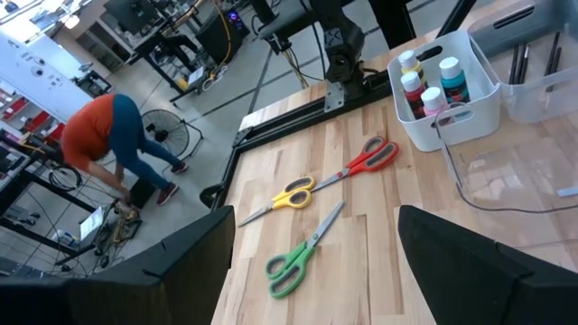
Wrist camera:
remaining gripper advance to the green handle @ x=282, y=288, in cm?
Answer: Around 28.0 cm forward.
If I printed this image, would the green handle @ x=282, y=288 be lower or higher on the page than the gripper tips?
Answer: In the image, the green handle @ x=282, y=288 appears lower than the gripper tips.
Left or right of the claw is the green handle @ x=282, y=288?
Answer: I'd say left.
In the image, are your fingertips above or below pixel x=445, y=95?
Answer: The fingertips appear below pixel x=445, y=95 in the image.
